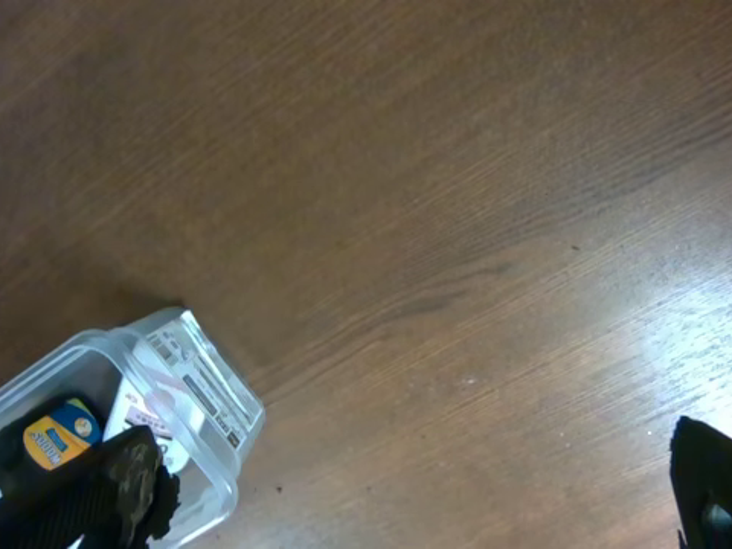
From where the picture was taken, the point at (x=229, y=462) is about 12.0 inches away.
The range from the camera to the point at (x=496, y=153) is 12.5 inches.
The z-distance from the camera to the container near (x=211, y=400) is 12.9 inches.
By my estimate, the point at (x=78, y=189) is 14.2 inches from the camera.
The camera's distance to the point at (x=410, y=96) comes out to 12.4 inches.
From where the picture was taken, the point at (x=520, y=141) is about 12.3 inches away.
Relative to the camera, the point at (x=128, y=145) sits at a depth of 13.7 inches.
